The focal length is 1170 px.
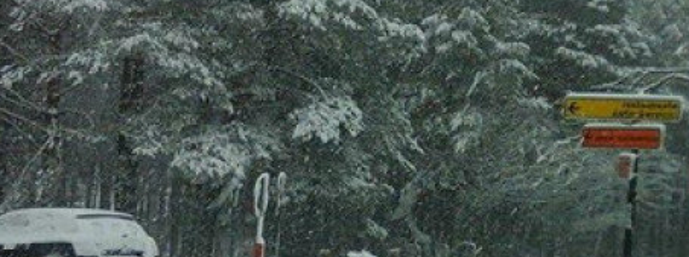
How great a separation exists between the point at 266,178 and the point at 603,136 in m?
5.07

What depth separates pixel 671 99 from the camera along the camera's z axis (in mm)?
15491

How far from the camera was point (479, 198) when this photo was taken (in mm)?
37826

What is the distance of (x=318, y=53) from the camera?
32043mm

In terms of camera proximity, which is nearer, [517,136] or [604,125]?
[604,125]

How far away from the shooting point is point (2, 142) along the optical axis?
3126 cm

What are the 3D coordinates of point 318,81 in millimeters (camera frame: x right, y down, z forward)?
(-683, -1271, 31852)

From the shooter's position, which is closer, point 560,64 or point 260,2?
point 260,2

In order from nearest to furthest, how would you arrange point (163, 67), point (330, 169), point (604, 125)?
point (604, 125) < point (163, 67) < point (330, 169)

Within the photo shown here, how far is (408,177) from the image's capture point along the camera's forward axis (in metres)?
38.0

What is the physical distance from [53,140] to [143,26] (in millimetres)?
3315

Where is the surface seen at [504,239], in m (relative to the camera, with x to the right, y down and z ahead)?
(5.85, 4.08, 42.79)

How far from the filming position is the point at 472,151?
3621cm

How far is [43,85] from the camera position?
1135 inches

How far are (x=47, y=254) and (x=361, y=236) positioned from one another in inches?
713

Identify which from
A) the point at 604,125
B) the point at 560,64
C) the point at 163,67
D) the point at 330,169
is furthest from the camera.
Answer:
the point at 560,64

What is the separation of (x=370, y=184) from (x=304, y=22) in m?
5.33

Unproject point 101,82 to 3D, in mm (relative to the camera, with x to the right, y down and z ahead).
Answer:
(-7019, -1334, 35080)

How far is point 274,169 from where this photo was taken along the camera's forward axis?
3201 centimetres

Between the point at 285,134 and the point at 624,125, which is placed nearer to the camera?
the point at 624,125

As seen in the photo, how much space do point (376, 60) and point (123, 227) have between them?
15.0m

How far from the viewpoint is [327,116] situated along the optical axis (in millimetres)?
30408

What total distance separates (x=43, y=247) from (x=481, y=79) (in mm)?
19282
